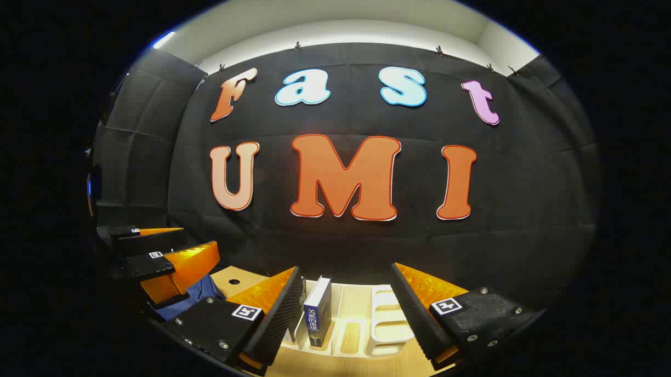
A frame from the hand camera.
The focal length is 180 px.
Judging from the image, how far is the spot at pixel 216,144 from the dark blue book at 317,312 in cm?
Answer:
84.6
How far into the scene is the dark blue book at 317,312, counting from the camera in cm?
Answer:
27.4
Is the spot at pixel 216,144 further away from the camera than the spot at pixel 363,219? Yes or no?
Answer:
yes
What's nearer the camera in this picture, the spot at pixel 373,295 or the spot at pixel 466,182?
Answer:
spot at pixel 373,295
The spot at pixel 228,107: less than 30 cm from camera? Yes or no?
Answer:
no
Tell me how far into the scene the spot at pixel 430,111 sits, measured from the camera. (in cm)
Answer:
55.0
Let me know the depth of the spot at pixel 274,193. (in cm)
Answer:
62.7
